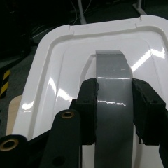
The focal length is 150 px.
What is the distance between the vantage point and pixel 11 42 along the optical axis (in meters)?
1.557

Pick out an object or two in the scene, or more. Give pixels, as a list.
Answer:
- lid [58,73]

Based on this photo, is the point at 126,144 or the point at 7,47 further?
the point at 7,47

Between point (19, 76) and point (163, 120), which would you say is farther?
point (19, 76)

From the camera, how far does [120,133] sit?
92mm

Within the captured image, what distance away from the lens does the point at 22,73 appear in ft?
4.918

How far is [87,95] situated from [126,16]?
2067 millimetres

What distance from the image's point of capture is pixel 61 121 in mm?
68

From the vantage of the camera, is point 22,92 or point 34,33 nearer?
point 22,92

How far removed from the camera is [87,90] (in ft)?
0.296

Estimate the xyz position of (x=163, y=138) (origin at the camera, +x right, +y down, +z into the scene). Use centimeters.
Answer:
(3.9, 2.7, 7.0)

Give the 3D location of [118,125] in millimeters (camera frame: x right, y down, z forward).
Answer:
(21, 25, 92)

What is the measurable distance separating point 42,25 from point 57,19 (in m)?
0.236

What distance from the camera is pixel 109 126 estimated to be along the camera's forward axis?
92 millimetres

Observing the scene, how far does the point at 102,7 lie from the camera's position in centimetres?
212.5

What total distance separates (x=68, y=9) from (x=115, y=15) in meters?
0.616

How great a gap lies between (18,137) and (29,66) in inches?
62.01

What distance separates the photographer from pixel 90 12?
6.842ft
